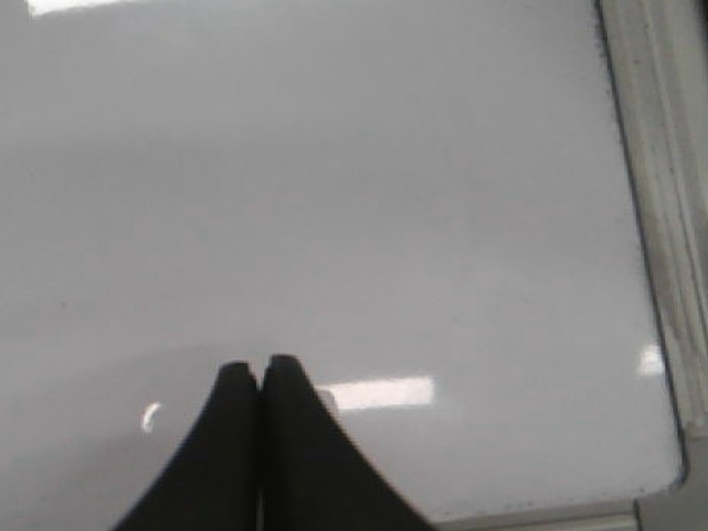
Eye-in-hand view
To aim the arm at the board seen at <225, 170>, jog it zero inches left and one inch up.
